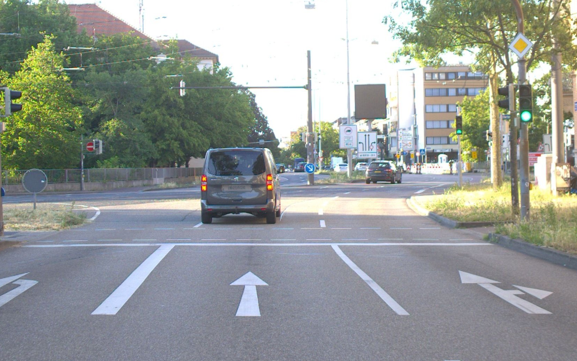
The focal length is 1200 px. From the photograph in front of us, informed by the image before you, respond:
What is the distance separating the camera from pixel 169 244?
22446mm

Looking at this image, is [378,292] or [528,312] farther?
[378,292]

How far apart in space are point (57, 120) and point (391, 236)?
50638mm

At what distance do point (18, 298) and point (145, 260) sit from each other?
5.24 m

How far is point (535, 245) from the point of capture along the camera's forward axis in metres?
20.6

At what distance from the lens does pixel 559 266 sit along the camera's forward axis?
1810 centimetres

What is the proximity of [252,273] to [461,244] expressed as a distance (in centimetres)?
703

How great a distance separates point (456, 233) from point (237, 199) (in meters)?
5.42

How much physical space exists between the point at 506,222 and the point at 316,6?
20269 millimetres

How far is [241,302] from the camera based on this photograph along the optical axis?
13371 millimetres

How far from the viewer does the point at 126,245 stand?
22.3 metres

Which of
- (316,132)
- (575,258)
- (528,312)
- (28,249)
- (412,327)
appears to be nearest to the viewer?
(412,327)

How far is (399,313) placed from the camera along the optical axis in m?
12.5

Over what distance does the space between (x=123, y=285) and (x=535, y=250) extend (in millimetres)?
8369

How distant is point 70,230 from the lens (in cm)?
2754

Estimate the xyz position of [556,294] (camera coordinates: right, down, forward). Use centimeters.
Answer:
(315, 134, 1417)

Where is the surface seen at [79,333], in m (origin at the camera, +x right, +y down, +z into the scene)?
(-1.92, 1.39, 10.96)

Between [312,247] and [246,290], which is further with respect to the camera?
[312,247]

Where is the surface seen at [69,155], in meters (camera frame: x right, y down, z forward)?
(-13.58, -1.55, 74.17)

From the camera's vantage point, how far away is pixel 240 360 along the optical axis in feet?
31.0

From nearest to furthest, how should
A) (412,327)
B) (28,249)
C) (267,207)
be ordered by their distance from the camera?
(412,327) < (28,249) < (267,207)

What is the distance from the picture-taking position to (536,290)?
14.7m

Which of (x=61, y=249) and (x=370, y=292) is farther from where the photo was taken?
(x=61, y=249)
